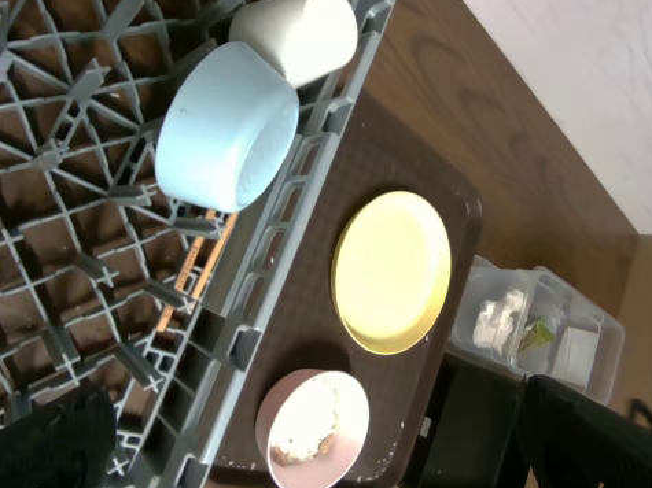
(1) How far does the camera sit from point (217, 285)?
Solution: 36.5 cm
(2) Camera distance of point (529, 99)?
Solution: 68.8 cm
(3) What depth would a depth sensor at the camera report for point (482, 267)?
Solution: 60.6 cm
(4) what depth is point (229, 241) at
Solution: 37.7 cm
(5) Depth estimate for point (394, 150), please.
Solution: 51.2 cm
